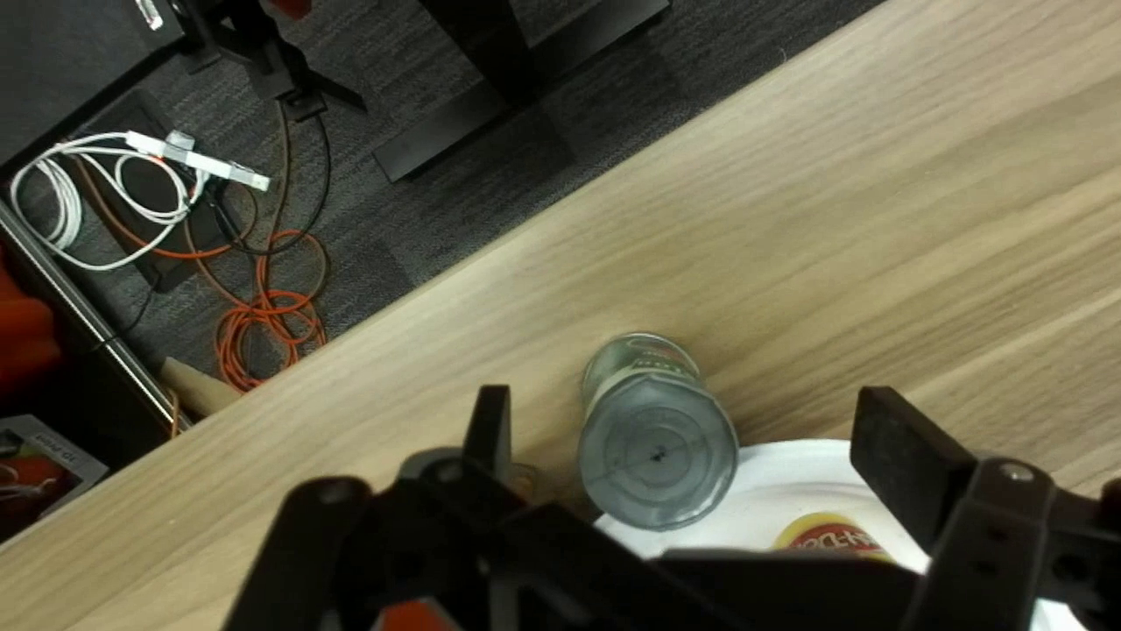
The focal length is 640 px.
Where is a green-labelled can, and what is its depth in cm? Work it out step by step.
Location: (659, 445)
Opposite edges: (583, 428), (735, 435)
Size in pixels = sqrt((735 - 583)**2 + (435 - 428)**2) = 152 px
Physical size ~ 4.2 cm
Distance from the camera = focal length * physical size / size in pixels = 640 * 4.2 / 152 = 17.7 cm
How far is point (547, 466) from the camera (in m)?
0.247
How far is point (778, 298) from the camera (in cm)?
23.1
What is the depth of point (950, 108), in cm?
21.6
